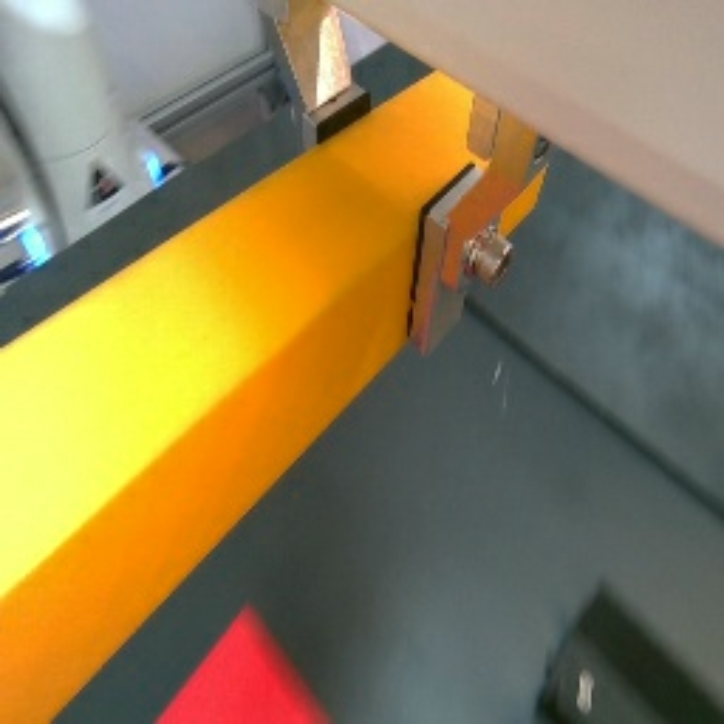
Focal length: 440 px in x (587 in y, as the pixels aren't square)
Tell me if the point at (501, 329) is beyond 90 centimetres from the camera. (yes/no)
No.
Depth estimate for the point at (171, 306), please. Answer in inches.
3.7 inches.
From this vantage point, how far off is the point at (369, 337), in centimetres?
11.5 centimetres.
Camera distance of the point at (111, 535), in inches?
3.0 inches.
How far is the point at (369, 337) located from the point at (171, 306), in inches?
1.9 inches.
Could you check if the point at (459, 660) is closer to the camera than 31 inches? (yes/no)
Yes.
